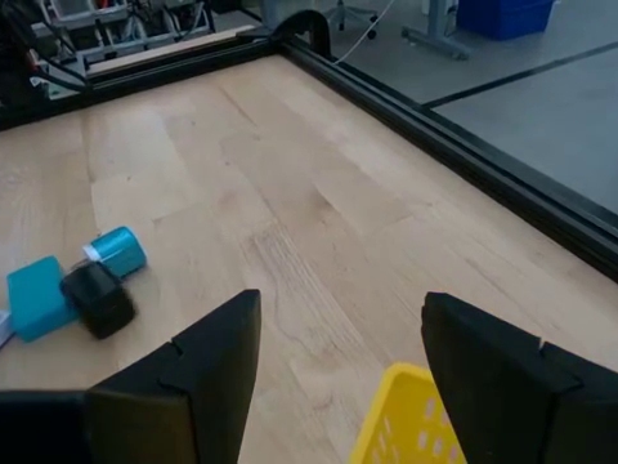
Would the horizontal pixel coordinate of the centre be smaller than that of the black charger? no
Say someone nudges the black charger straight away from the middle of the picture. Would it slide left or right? left
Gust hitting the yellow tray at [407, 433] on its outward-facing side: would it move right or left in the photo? left
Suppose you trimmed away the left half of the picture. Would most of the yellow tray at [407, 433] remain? yes
